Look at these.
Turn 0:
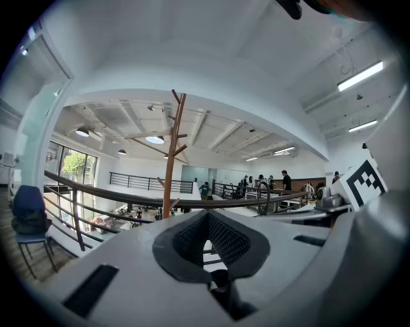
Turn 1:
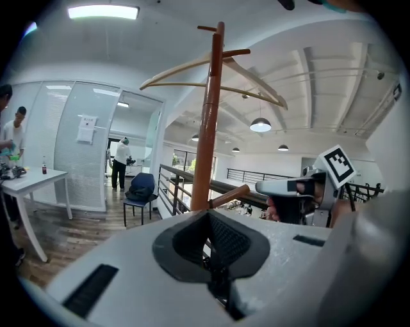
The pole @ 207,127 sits 18 cm from the camera.
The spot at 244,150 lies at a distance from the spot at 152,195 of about 631 cm.
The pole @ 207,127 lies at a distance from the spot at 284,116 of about 491 cm.
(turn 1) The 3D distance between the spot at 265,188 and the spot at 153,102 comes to 250 cm.
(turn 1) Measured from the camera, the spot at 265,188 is 17 cm away.
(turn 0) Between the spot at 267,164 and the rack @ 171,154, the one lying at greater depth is the spot at 267,164.
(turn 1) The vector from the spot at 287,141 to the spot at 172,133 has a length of 624 cm.
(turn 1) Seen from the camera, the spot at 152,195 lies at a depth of 145 cm.
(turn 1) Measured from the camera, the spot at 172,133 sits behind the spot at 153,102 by 305 cm.
